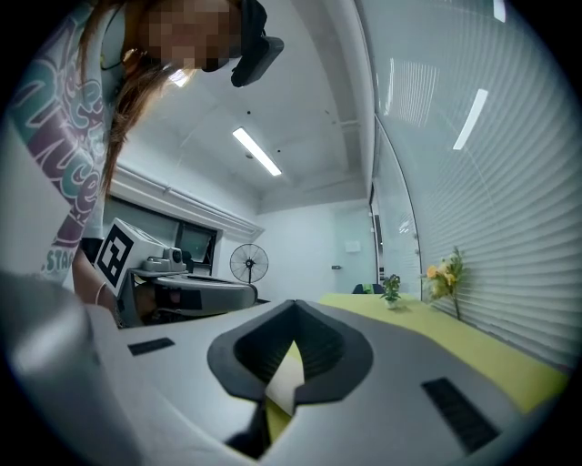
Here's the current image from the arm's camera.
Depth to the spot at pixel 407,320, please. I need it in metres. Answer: It's 0.357 m away.
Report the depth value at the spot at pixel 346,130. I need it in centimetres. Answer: Approximately 216.1 cm.
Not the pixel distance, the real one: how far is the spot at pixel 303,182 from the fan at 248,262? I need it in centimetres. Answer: About 252.6 cm, straight-line.
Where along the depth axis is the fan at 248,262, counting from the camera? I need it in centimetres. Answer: About 274.5 cm.
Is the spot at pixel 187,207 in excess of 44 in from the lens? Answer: yes
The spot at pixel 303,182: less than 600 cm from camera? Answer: yes
